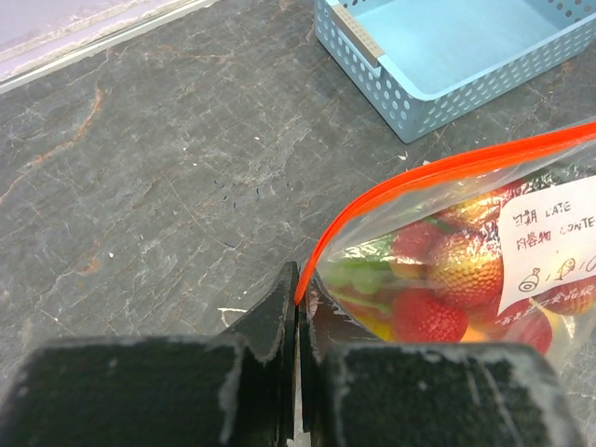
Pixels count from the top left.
Distance to point (89, 31) exceeds distance to point (291, 189) by how much? Measure in centimeters. No need to be exact. Write numbers in words.

Nine centimetres.

Measured from the camera, is point (512, 427) farther than point (529, 274)? Reply YES or NO.

NO.

Camera distance of point (83, 264)? Measure in centimeters. No need to be exact. Write numbers in words.

Thirty-five centimetres.

how far away is point (69, 211) from the camera in this shot
Measure in centimeters. No need to be exact. Write numbers in words.

Thirty-seven centimetres.

Say how far point (529, 274) is from point (512, 427). Measure in centimeters. No need to be exact. Write numbers in words.

Seventeen centimetres.

Point (3, 142) and point (83, 264): distance? Measure in centimeters. No need to be exact. Write numbers in words.

Nineteen centimetres.

What's the distance from my viewpoint to point (3, 142)? Measure in centimeters. No need to be exact. Write numbers in words.

Forty-one centimetres.

